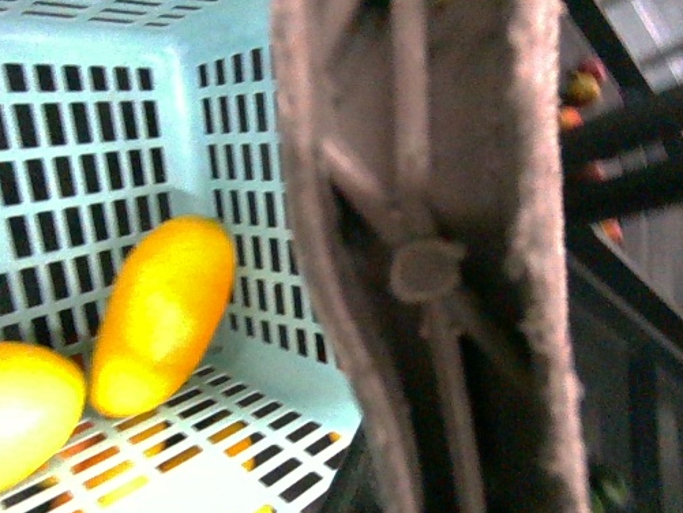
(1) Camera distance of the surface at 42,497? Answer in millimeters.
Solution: Approximately 241mm.
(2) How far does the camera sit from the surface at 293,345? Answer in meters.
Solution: It's roughly 0.312m from the lens.
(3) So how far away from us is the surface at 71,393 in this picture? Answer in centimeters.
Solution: It's 24.9cm away.
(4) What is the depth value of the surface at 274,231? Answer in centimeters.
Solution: 30.0cm, roughly.
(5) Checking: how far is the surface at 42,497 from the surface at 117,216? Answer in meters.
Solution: Somewhere around 0.152m.
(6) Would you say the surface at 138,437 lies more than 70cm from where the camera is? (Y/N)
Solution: N
